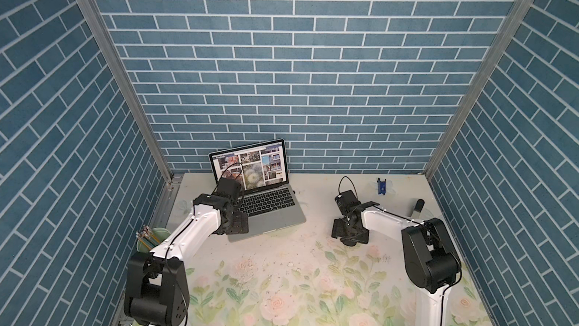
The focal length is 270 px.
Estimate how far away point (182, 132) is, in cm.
108.7
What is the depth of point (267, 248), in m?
1.00
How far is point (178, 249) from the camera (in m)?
0.50
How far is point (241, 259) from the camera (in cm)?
96.7
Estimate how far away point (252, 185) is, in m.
1.15
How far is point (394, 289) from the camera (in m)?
0.90
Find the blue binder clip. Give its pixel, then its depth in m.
(382, 185), 1.174 m
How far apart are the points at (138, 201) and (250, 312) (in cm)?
59.3
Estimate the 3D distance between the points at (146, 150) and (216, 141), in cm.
28.1
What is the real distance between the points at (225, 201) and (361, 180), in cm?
75.5
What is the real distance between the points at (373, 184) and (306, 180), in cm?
30.1
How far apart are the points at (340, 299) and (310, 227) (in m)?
0.29
